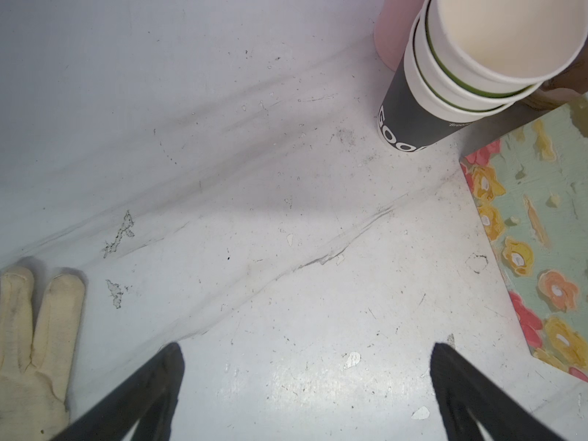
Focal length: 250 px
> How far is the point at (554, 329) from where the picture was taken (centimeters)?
21.2 centimeters.
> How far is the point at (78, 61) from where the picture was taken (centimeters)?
28.1 centimeters.
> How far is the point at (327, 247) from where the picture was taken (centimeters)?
25.9 centimeters.
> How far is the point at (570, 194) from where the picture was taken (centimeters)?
16.7 centimeters.
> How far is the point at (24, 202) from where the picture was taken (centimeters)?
26.7 centimeters.
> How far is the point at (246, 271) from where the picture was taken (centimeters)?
25.8 centimeters.
